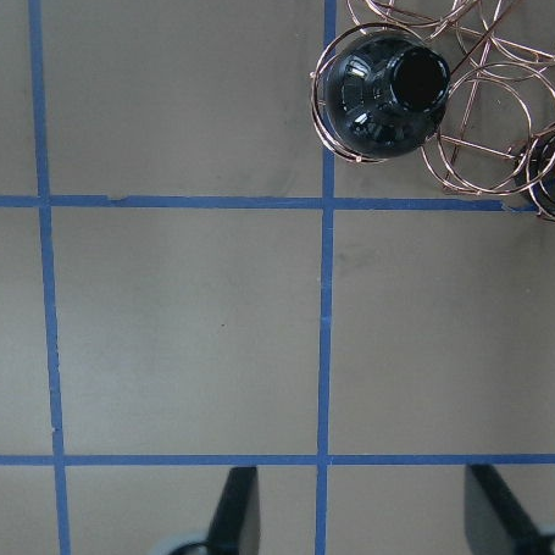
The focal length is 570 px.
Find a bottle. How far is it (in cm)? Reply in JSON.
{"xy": [387, 83], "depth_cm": 24.0}
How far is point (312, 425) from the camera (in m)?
0.53
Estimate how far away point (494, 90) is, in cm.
48.4
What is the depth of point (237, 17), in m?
0.47
